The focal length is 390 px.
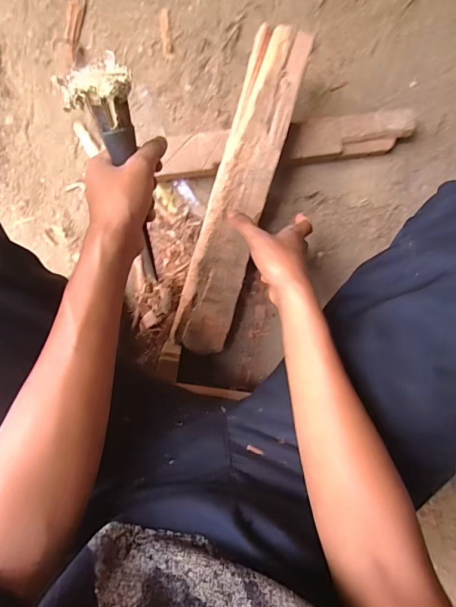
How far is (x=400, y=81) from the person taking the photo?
61.4 centimetres

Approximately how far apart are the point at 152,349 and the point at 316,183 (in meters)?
0.353

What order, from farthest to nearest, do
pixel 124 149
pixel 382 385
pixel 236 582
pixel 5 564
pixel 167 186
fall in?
pixel 167 186 > pixel 382 385 > pixel 124 149 > pixel 236 582 > pixel 5 564

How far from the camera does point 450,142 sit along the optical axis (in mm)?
620

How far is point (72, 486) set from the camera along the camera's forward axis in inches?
10.27

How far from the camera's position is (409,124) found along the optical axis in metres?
0.568

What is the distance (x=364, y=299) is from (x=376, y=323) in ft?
0.099

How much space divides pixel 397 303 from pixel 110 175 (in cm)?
29.4

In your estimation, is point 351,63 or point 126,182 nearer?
point 126,182

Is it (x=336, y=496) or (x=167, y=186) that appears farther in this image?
(x=167, y=186)

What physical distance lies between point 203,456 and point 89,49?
0.583 meters

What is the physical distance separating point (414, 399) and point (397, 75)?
20.52 inches

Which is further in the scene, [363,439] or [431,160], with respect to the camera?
[431,160]

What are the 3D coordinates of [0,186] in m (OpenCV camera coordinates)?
(-0.347, -0.178, 0.598)

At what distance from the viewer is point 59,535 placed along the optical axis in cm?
25.1

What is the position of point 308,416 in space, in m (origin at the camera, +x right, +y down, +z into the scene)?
(0.070, 0.097, 0.337)

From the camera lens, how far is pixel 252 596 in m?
0.241

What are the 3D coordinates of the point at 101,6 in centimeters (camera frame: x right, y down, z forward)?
(-18.3, -42.9, 56.6)

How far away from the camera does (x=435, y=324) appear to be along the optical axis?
360mm

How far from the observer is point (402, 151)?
24.23 inches

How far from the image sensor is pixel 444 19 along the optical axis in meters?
0.613

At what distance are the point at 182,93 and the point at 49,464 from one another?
532mm

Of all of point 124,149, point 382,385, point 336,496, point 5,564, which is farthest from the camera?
point 382,385
